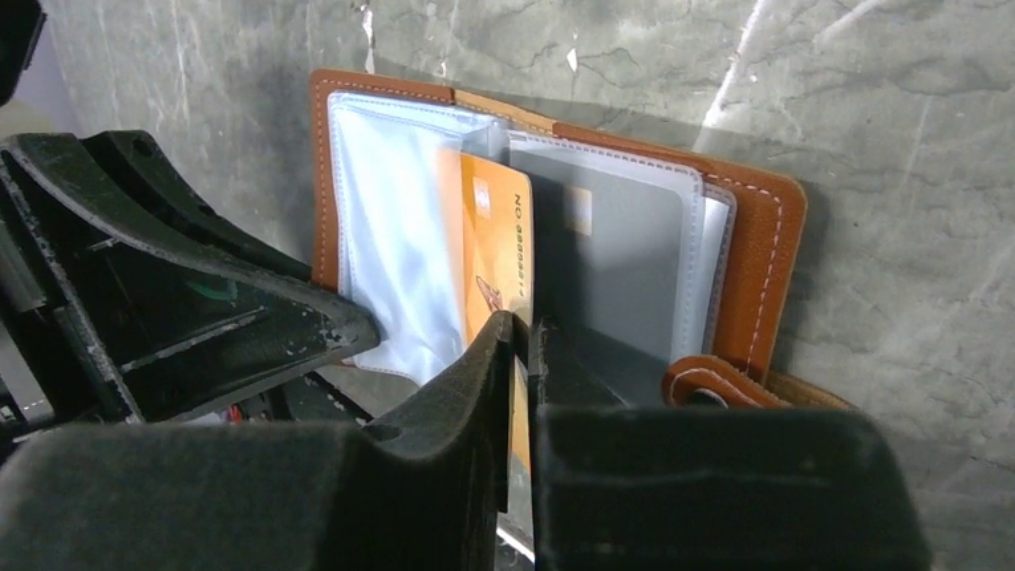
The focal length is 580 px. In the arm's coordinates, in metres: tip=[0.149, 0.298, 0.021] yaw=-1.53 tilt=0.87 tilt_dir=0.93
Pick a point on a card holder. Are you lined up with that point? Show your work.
Card holder: at (768, 194)
Spot straight below the gripper: (565, 311)
Error right in the picture ~ 0.055 m
Error up in the picture ~ 0.044 m
Picture right, in the arm's axes = (cos(yaw), sin(yaw)) = (cos(-1.53), sin(-1.53)) = (0.041, -0.999)
Picture up, in the arm's axes = (-sin(yaw), cos(yaw)) = (0.999, 0.041)
Move = error right * picture right + error up * picture up = 0.055 * (0.041, -0.999) + 0.044 * (0.999, 0.041) = (0.046, -0.053) m
Target = tip + move = (0.149, 0.298) + (0.046, -0.053) = (0.195, 0.245) m
Length of the move = sqrt(0.046**2 + (-0.053)**2) = 0.070 m
Lined up (within 0.02 m)? 0.070 >= 0.02, so no
